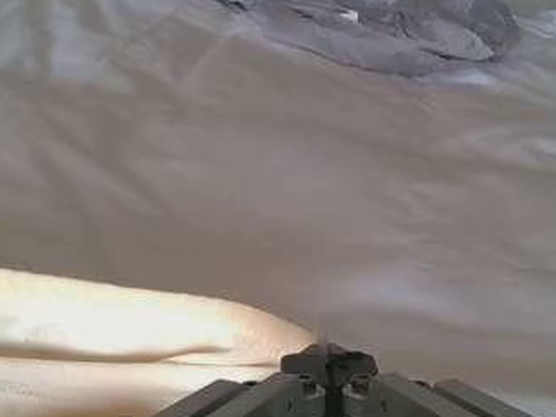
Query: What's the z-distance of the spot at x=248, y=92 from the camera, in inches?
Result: 28.7 inches
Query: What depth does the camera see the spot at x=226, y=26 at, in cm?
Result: 98.0 centimetres
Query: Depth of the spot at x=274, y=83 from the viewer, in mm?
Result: 769 millimetres
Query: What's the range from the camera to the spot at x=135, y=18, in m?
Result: 0.926 metres
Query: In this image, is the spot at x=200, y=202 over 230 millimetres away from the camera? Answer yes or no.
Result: Yes
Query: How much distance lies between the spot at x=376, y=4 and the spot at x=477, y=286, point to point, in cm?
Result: 71.3 centimetres
